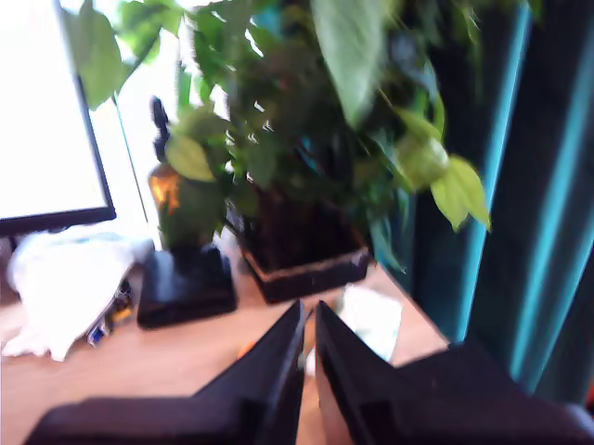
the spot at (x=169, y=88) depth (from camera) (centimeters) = 47
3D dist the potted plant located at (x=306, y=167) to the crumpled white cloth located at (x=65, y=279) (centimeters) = 27
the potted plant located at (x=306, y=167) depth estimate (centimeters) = 42
